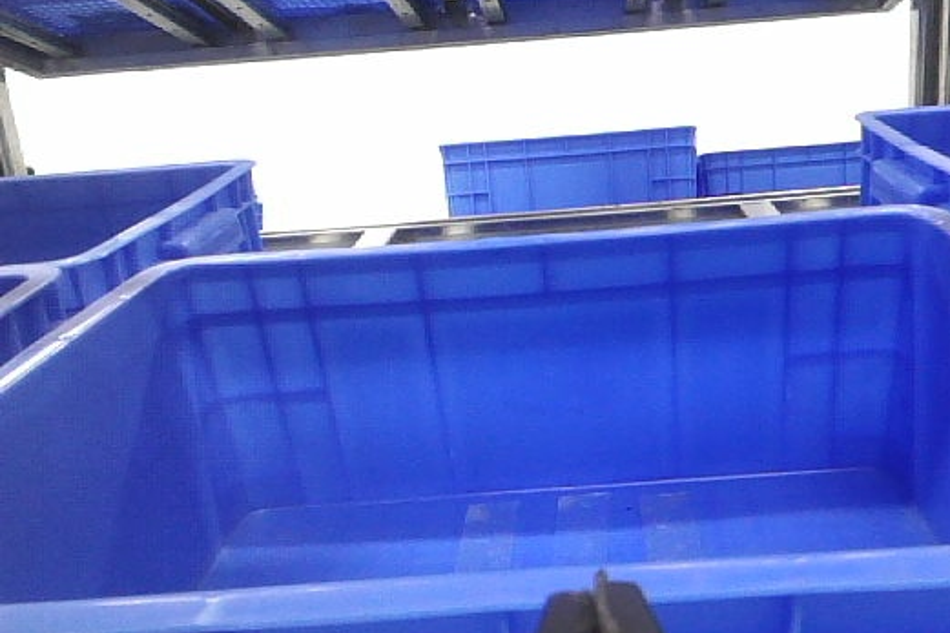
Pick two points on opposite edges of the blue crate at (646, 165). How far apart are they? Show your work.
Real size ≈ 42.1 cm
Opposite edges: (446, 181), (695, 162)
Apparent size = √((695 − 446)² + (181 − 162)²) = 250 px
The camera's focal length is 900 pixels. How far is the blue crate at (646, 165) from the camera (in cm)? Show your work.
Depth = focal length × real size ÷ apparent size = 900 × 42.1 ÷ 250 = 151.6 cm
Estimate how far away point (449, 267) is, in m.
0.493
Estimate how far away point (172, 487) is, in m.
0.473
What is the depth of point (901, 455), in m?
0.528
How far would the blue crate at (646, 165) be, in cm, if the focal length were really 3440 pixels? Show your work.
Depth = focal length × real size ÷ apparent size = 3440 × 42.1 ÷ 250 = 579.3 cm
